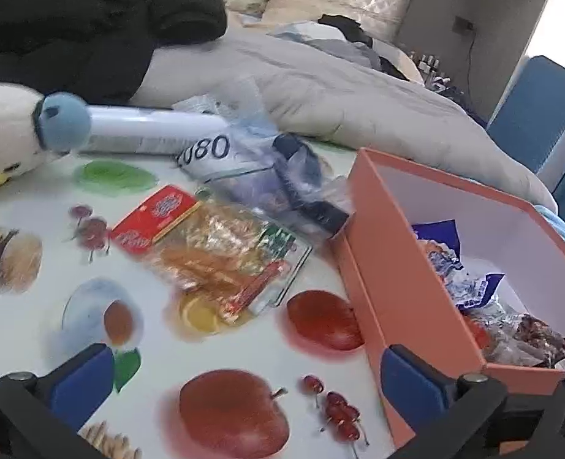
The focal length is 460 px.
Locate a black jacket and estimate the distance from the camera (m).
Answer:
(34, 19), 0.548 m

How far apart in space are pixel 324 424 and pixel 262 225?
0.232 meters

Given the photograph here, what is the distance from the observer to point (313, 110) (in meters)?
0.807

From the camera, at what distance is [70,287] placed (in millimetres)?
367

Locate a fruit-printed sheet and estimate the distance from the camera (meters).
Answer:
(4,300), 0.325 meters

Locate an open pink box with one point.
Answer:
(377, 300)

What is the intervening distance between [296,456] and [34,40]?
2.091 ft

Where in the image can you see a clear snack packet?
(216, 249)

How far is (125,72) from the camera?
0.653 metres

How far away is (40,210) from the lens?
0.431 meters

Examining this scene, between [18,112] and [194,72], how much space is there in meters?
0.366

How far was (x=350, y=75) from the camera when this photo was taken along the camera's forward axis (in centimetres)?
109.2

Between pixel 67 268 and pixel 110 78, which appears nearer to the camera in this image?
pixel 67 268

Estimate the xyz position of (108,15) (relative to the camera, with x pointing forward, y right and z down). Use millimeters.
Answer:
(679, -288, -367)

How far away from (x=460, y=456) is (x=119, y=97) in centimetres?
68.4

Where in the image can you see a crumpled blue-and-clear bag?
[274, 165]

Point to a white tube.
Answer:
[151,132]

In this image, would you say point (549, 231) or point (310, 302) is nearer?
point (310, 302)

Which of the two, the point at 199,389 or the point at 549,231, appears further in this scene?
the point at 549,231

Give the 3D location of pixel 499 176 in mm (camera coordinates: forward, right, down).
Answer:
(930, 481, -118)

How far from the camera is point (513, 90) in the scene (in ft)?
5.881

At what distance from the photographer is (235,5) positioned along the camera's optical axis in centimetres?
178.0

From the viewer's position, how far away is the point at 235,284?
0.437 meters
